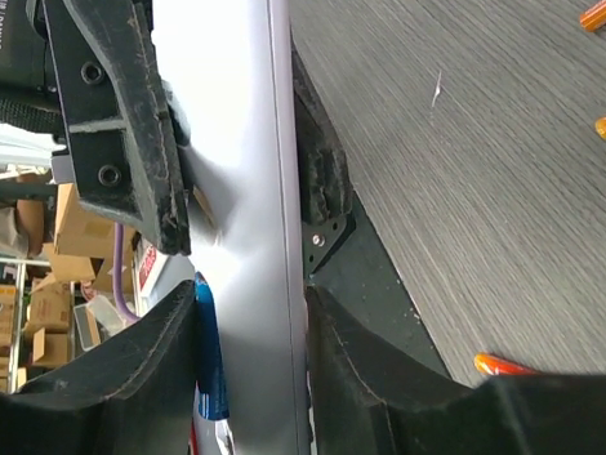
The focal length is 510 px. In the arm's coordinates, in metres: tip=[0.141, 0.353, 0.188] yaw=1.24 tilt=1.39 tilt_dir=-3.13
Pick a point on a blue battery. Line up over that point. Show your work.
Blue battery: at (206, 366)
Where the gripper would land: (593, 327)
Offset right in the image: about 0.012 m, ignoring height (the point only appears left of the landing spot because of the viewpoint)
Offset up in the image: about -0.022 m
Image right, in the arm's axes = (cos(yaw), sin(yaw)) = (cos(1.24), sin(1.24)) = (0.325, 0.946)
Image up, in the arm's axes = (-sin(yaw), cos(yaw)) = (-0.946, 0.325)
Move = offset right * image right + offset up * image up = 0.012 * (0.325, 0.946) + (-0.022) * (-0.946, 0.325) = (0.025, 0.004) m
Goal = tip + move = (0.141, 0.353) + (0.025, 0.004) = (0.166, 0.357) m
Length of the move = sqrt(0.025^2 + 0.004^2) = 0.025 m
Lined up already (within 0.02 m)? 0.025 >= 0.02, so no
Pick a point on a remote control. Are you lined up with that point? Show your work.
Remote control: at (248, 179)
Where the gripper would land: (593, 327)
Offset right in the image: about 0.056 m, ignoring height (the point only appears left of the landing spot because of the viewpoint)
Offset up in the image: about 0.007 m
Image right, in the arm's axes = (cos(yaw), sin(yaw)) = (cos(1.24), sin(1.24)) = (0.325, 0.946)
Image up, in the arm's axes = (-sin(yaw), cos(yaw)) = (-0.946, 0.325)
Move = offset right * image right + offset up * image up = 0.056 * (0.325, 0.946) + 0.007 * (-0.946, 0.325) = (0.012, 0.055) m
Goal = tip + move = (0.141, 0.353) + (0.012, 0.055) = (0.153, 0.408) m
Length of the move = sqrt(0.012^2 + 0.055^2) = 0.056 m
Lined up (within 0.02 m)? 0.056 >= 0.02, so no
